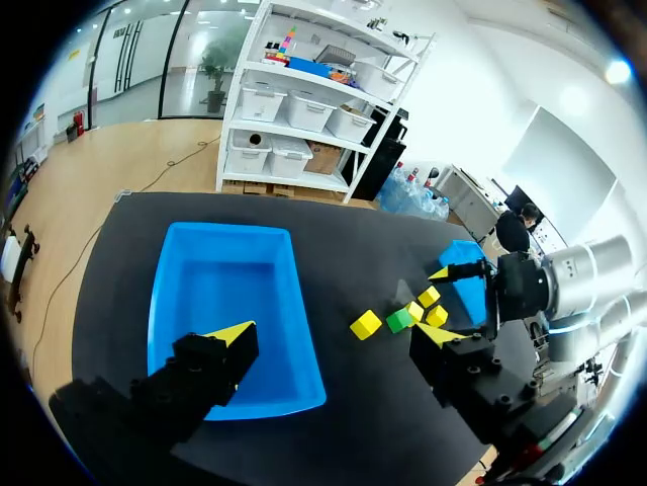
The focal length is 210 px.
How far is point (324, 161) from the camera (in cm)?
165.8
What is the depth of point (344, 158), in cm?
189.6
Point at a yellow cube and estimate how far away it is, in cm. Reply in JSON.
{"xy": [367, 324], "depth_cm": 29.2}
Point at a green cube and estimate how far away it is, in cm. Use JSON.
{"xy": [400, 318], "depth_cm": 32.6}
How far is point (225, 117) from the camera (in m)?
1.012
